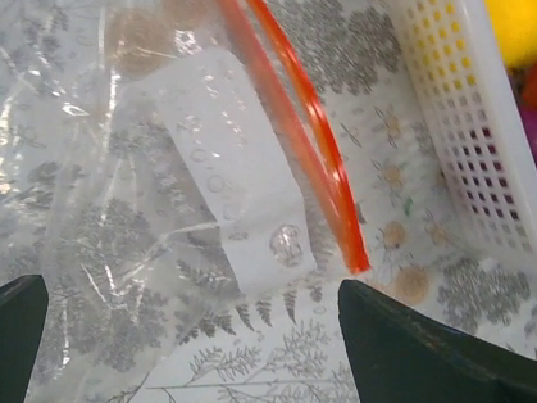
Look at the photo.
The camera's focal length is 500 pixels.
**How far do the fingertips need to slide left or right to match up with the white perforated basket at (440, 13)?**
Right by 0.142 m.

**What is the remaining forward travel for the fingers to reach the white perforated basket?**
Approx. 0.198 m.

